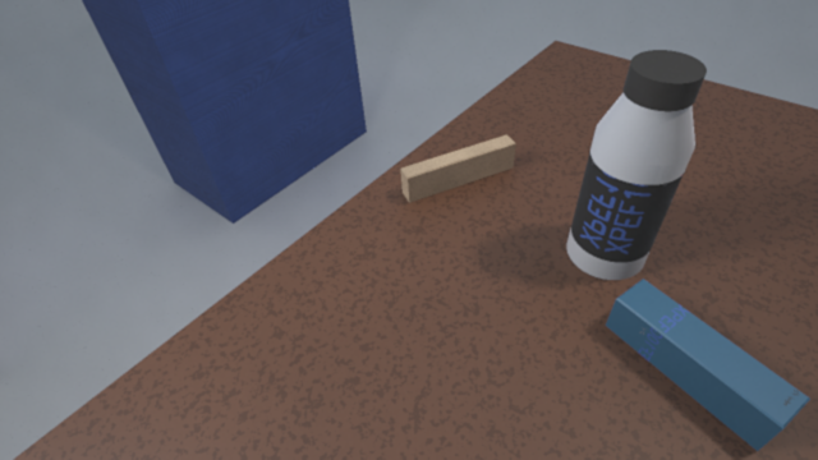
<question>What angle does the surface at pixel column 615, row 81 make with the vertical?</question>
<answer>approximately 90°</answer>
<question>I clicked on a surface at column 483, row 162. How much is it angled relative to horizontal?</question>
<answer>approximately 90°</answer>
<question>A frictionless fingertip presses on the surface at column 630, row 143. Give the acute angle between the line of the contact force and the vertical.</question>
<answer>approximately 68°</answer>
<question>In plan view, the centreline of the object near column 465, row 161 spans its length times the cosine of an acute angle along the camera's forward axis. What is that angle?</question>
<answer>approximately 69°</answer>
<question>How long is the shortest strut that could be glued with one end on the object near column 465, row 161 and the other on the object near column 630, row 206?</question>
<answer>approximately 0.07 meters</answer>
